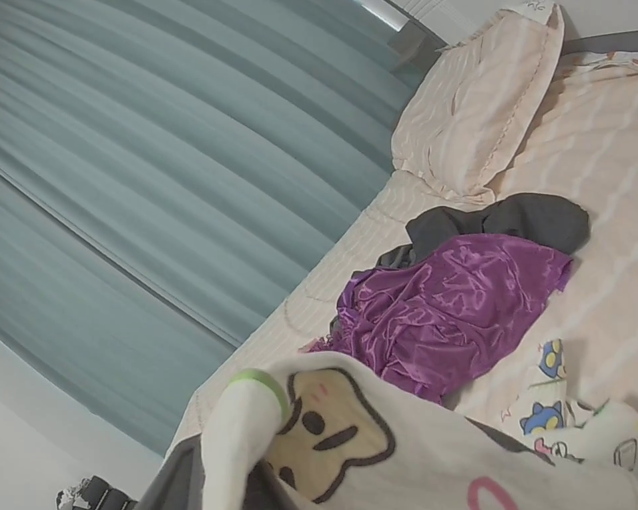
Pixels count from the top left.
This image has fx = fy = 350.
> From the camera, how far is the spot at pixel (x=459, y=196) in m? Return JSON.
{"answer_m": 0.7}
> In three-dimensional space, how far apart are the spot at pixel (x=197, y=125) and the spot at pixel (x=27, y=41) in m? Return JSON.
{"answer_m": 1.1}
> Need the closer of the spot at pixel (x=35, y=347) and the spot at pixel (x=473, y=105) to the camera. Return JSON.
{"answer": "spot at pixel (x=473, y=105)"}
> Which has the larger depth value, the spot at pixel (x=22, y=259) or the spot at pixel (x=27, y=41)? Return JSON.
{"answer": "spot at pixel (x=22, y=259)"}
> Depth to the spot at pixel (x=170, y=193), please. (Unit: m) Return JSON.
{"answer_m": 1.6}
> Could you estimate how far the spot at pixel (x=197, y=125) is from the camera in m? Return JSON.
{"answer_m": 1.5}
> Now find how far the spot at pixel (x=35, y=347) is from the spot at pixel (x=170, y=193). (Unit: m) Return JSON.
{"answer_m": 1.9}
